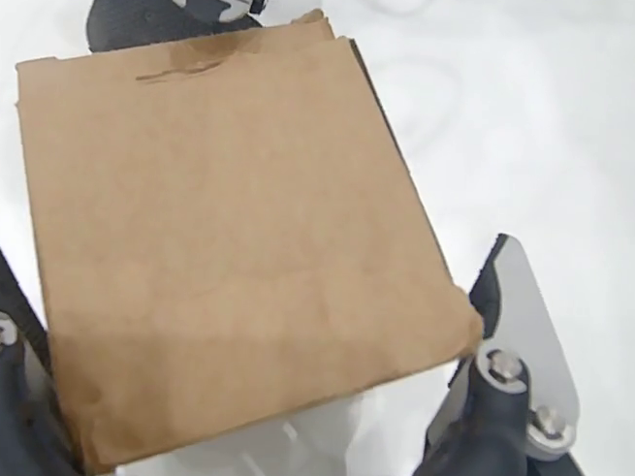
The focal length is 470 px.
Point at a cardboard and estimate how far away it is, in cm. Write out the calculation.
Position in the image: (235, 239)
Opposite edges: (40, 275), (402, 160)
Size in pixels = √((402 − 40)² + (275 − 160)²) = 380 px
Physical size ≈ 8.7 cm
Depth = focal length × physical size ÷ size in pixels = 470 × 8.7 ÷ 380 = 10.8 cm
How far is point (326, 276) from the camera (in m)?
0.100
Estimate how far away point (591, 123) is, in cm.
22.3
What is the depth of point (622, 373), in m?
0.162
